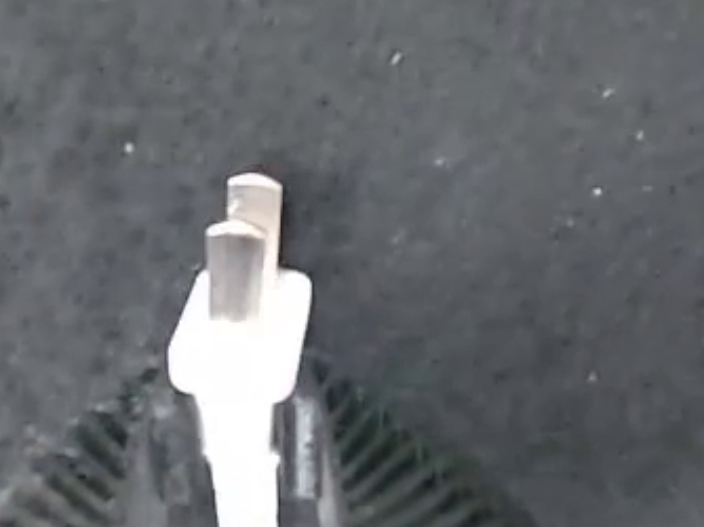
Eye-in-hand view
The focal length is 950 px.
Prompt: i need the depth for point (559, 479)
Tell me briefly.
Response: The distance between the lens and point (559, 479) is 13.0 centimetres.

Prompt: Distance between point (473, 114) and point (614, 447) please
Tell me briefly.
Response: distance from point (473, 114) to point (614, 447) is roughly 4.9 centimetres

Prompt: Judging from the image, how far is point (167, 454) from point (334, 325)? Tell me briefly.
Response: Straight-line distance, point (167, 454) to point (334, 325): 2.6 centimetres.

